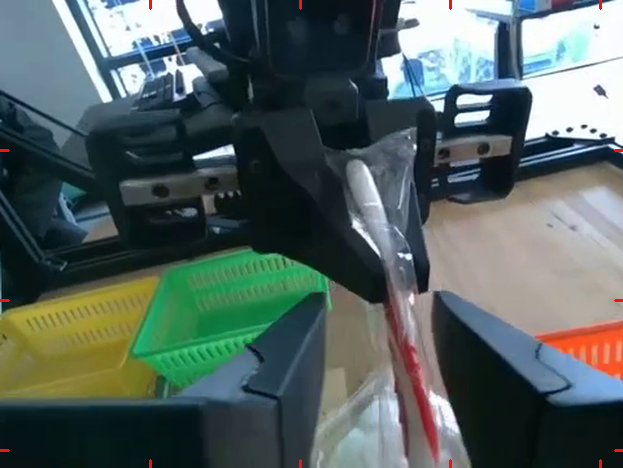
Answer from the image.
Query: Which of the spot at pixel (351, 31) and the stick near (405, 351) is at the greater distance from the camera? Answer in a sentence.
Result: That's the spot at pixel (351, 31).
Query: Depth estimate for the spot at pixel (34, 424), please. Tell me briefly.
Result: Around 1.4 inches.
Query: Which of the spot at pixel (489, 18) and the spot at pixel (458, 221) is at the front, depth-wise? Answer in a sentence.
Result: The spot at pixel (458, 221) is closer.
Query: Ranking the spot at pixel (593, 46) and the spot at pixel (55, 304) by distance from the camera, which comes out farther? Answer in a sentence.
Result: The spot at pixel (593, 46) is deeper.
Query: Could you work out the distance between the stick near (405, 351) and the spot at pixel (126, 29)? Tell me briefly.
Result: About 139.3 inches.
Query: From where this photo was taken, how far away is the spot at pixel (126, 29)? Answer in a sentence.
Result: It's about 119.8 inches away.
